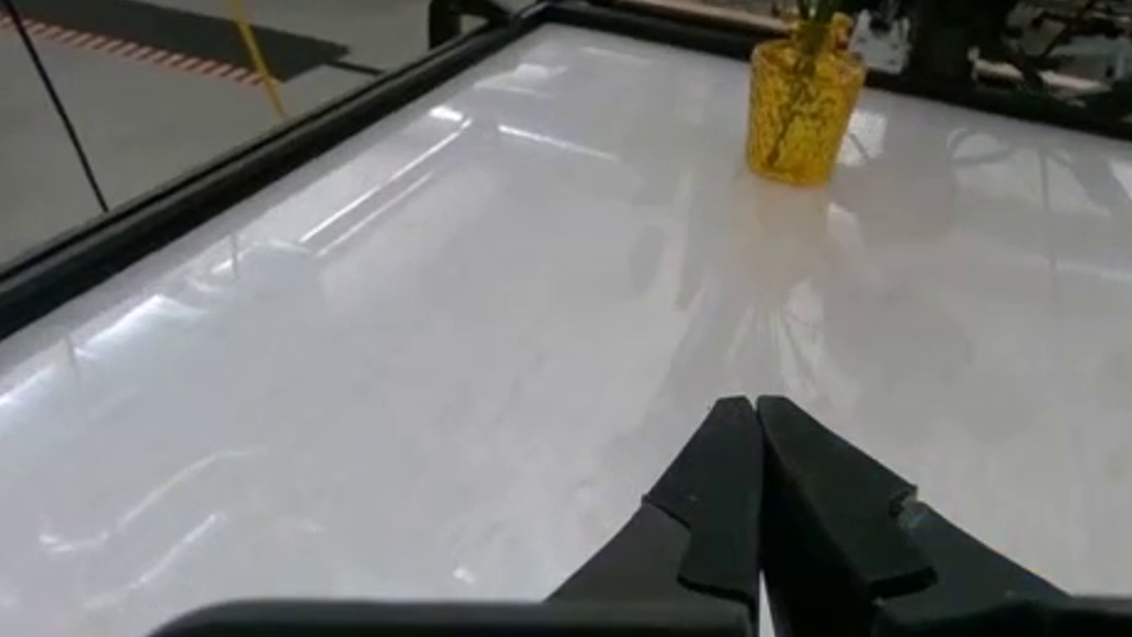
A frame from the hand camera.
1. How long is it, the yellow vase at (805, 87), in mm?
100 mm
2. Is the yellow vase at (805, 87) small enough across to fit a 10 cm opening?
yes
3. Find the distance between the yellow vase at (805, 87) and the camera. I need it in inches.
19.3 in
